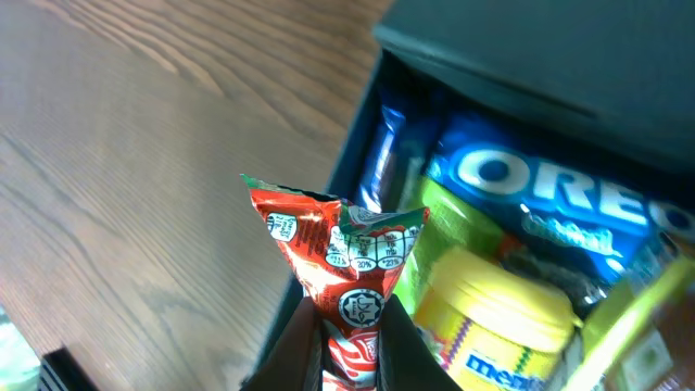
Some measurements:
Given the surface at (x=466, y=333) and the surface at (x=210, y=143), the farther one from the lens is the surface at (x=210, y=143).
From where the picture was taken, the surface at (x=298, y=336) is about 2.8 inches away.
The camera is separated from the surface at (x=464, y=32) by 4.8 inches.
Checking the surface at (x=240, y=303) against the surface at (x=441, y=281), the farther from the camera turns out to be the surface at (x=240, y=303).
